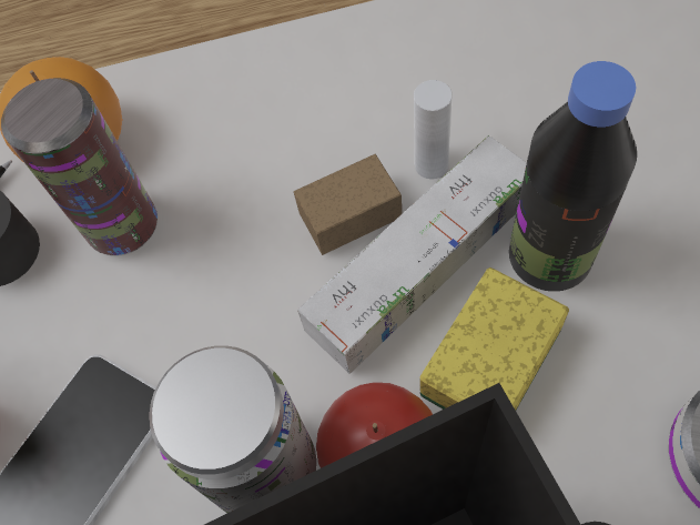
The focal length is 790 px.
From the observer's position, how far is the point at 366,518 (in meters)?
0.35

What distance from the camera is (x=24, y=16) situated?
1.54 m

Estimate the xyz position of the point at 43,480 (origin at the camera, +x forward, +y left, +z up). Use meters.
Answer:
(0.486, 0.186, -0.132)

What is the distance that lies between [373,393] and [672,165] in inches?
11.18

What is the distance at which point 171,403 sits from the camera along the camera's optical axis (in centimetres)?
37.4

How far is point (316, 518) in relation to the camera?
0.31m

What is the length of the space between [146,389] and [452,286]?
8.23 inches

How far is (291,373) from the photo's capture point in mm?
513

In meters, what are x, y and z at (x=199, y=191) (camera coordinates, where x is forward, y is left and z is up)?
(0.582, 0.110, 0.052)

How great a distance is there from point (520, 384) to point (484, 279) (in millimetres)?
71

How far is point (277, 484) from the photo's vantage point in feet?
1.34

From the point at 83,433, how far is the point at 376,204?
236 mm

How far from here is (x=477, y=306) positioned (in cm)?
48.5

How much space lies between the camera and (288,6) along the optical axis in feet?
4.91

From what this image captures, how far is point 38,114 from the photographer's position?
45.3cm

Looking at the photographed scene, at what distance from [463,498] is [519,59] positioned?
34.6cm

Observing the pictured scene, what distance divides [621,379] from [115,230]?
0.34 m

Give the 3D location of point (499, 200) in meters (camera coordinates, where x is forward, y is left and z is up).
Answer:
(0.514, -0.097, 0.040)
